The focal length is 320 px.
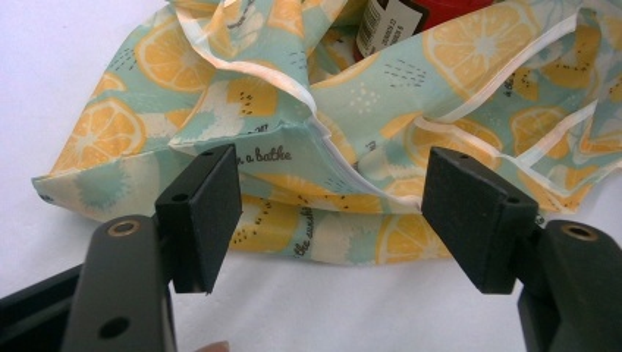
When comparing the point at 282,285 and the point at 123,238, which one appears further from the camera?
the point at 282,285

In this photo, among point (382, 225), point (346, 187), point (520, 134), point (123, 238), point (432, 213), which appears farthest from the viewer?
point (520, 134)

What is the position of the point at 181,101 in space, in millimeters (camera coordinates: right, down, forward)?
(-63, -36, 153)

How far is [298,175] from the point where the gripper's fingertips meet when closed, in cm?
2.1

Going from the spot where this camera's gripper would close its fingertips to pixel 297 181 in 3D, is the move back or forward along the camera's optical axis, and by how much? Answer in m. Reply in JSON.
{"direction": "forward", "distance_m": 0.020}

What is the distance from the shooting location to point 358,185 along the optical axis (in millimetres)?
123

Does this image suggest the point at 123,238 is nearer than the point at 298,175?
Yes

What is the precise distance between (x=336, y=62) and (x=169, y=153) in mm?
129

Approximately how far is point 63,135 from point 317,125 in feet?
0.460

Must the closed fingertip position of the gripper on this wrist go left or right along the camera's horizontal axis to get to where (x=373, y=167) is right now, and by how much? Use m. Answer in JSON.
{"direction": "right", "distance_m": 0.023}

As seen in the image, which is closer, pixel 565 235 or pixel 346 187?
pixel 565 235

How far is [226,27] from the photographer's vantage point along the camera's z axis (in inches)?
5.79

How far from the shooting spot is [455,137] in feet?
0.508

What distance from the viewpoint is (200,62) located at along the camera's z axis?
0.543ft

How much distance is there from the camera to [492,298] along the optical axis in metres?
0.155

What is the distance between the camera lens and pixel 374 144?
0.450 ft

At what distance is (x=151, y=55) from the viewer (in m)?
0.164

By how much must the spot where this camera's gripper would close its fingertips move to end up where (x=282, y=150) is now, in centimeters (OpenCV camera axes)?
(-1.6, -0.5, 1.3)

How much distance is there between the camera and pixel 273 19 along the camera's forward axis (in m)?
0.138

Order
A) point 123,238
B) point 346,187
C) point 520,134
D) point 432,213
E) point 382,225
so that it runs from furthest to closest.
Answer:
point 520,134 > point 382,225 > point 346,187 > point 432,213 > point 123,238

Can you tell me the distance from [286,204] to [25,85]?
0.159 metres

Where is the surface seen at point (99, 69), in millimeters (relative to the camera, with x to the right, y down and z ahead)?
(-124, -62, 184)

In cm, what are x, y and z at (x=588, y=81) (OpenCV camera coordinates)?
(16.6, -5.7, 18.9)

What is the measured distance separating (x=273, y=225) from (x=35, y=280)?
100mm

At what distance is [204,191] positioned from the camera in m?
0.075

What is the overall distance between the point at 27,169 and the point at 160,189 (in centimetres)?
7.7

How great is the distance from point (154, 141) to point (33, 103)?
0.297 feet
